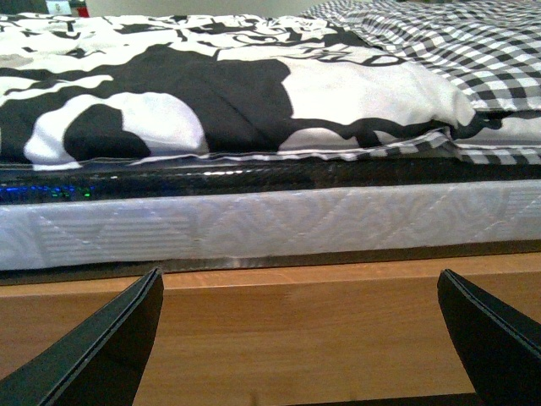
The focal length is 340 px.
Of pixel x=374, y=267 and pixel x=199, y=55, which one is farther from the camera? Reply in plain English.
Pixel x=199, y=55 is further away.

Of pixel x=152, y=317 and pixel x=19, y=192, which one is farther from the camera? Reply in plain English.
Pixel x=19, y=192 is further away.

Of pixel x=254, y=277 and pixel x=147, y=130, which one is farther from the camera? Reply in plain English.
Pixel x=254, y=277 is further away.

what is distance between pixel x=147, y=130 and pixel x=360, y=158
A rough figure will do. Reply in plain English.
Just about 6in.

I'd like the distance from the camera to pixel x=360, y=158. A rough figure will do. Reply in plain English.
Approximately 9in.

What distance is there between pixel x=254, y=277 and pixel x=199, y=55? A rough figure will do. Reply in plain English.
It's about 10in.

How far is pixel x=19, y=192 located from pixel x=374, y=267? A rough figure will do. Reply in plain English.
It's about 10in.

